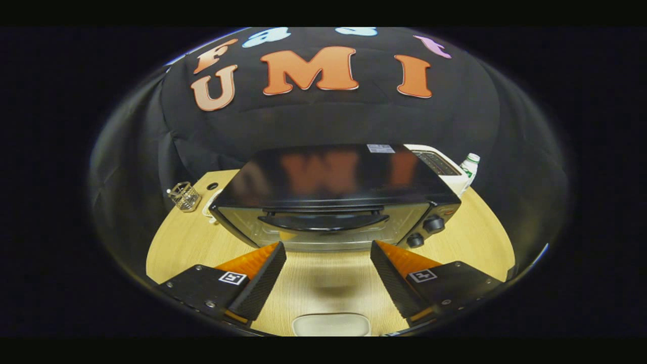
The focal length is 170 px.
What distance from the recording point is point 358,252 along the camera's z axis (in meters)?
0.33

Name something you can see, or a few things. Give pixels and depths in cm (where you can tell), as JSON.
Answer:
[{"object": "plastic bottle", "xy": [470, 167]}, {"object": "wooden table", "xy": [475, 232]}, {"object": "curved door handle", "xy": [323, 221], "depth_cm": 19.3}, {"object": "wire basket", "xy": [185, 196]}, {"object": "black toaster oven", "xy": [333, 177], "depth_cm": 25.2}, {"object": "white appliance", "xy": [440, 164]}]

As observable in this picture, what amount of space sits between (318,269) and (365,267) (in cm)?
9.9

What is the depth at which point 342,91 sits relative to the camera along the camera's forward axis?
51.1cm

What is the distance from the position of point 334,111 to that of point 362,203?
0.53 m

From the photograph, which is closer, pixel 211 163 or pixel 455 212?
pixel 455 212

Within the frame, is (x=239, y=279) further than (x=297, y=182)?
No

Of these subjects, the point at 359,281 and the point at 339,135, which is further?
the point at 339,135

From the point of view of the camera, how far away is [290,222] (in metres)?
0.19

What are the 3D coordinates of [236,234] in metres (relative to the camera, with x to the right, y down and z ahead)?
(-0.167, 0.096, 0.260)

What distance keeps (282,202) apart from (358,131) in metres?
0.55

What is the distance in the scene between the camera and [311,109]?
576 mm

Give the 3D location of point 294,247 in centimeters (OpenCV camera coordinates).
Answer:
(-6.6, 13.7, 31.3)

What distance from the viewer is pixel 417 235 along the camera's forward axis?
0.25 metres

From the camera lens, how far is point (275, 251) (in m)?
0.13

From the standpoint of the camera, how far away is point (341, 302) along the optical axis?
23.7cm

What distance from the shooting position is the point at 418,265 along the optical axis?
0.09 metres

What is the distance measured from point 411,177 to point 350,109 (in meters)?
0.47
